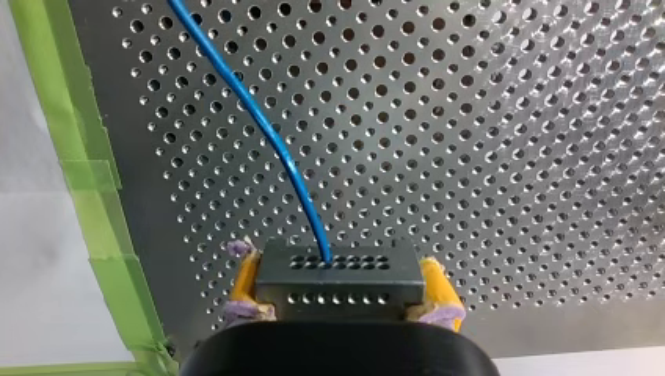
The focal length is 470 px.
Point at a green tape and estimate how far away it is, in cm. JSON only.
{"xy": [43, 16], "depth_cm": 31.5}
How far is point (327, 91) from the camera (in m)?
0.342
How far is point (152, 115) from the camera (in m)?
0.348
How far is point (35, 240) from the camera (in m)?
0.405
